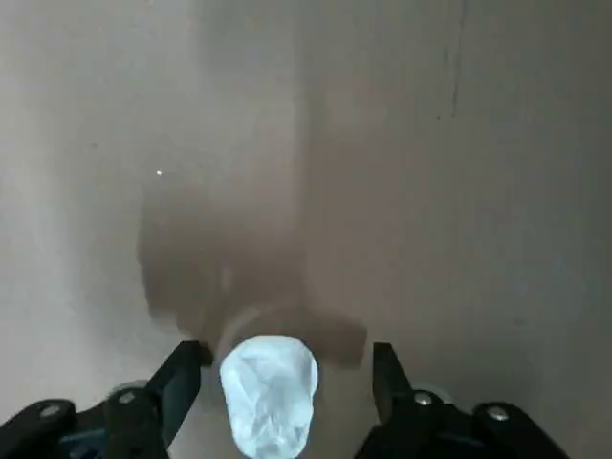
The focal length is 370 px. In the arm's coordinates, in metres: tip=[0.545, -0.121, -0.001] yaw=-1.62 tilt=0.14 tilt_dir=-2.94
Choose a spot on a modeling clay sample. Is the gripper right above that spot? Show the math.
Modeling clay sample: at (270, 394)
Spot straight below the gripper: (288, 355)
Gap right in the picture ≈ -0.007 m
Gap up in the picture ≈ -0.008 m
Picture right, in the arm's axes = (cos(yaw), sin(yaw)) = (cos(-1.62), sin(-1.62)) = (-0.049, -0.999)
Picture up, in the arm's axes = (-sin(yaw), cos(yaw)) = (0.999, -0.049)
Move = gap right × picture right + gap up × picture up = -0.007 × (-0.049, -0.999) + (-0.008) × (0.999, -0.049) = (-0.008, 0.007) m
Goal = tip + move = (0.545, -0.121) + (-0.008, 0.007) = (0.537, -0.114) m
Distance to move = √((-0.008)² + 0.007²) = 0.011 m
Lined up (within 0.02 m)? 0.011 < 0.02, so yes
